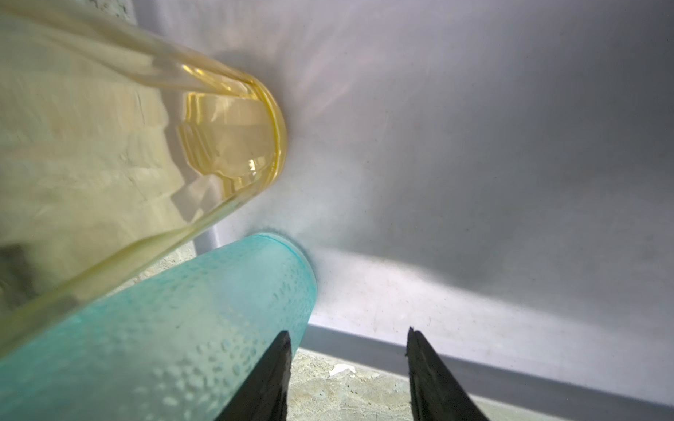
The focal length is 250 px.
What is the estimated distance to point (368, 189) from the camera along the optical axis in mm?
113

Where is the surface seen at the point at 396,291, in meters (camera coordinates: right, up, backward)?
(0.030, -0.038, -0.125)

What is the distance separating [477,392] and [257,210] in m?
0.143

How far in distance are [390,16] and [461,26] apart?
0.025 metres

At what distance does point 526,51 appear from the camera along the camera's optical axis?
0.077m

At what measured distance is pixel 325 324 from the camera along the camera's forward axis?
15.0 cm

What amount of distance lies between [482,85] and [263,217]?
0.391 feet

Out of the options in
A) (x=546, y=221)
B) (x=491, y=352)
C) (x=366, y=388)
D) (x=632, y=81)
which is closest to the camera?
(x=632, y=81)

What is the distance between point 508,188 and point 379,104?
59 mm

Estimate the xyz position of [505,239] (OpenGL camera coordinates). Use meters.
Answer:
(0.069, -0.011, -0.098)

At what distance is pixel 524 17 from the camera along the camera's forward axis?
0.075m

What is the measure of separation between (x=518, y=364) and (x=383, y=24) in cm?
15.0

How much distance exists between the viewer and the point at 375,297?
0.428 ft

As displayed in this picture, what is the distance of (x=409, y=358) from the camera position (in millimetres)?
90

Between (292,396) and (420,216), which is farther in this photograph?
(292,396)

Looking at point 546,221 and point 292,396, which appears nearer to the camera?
point 546,221

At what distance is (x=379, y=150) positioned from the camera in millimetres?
105

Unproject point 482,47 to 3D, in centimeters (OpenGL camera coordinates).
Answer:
(5.0, 5.3, -8.1)

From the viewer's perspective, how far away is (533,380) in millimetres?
111

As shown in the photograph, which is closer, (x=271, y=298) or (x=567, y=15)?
(x=567, y=15)

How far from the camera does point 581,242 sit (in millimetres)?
88

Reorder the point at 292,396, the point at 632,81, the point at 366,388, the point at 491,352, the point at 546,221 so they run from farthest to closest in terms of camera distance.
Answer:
1. the point at 292,396
2. the point at 366,388
3. the point at 491,352
4. the point at 546,221
5. the point at 632,81

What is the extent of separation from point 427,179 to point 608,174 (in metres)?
0.059
